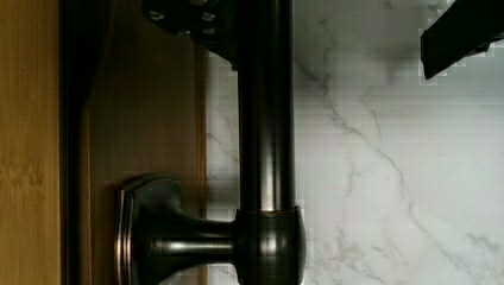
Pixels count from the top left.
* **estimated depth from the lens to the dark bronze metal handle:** 13.2 cm
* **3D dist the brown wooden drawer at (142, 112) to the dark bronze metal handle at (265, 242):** 7.0 cm
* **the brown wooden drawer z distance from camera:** 14.5 cm
